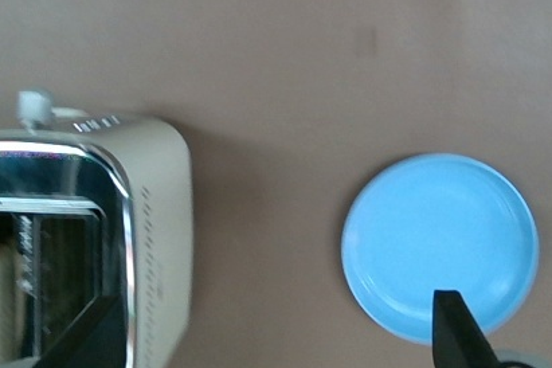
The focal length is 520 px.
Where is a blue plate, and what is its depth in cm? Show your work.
Position in the image: (438, 222)
Opposite edges: (342, 264), (535, 229)
Size in the image = sqrt((535 - 342)**2 + (264 - 229)**2) = 196 px
Physical size ~ 20.0 cm
Distance = focal length * physical size / size in the image = 520 * 20.0 / 196 = 53.1 cm
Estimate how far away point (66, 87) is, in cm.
54.2
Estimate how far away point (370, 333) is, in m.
0.560
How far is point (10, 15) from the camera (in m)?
0.537
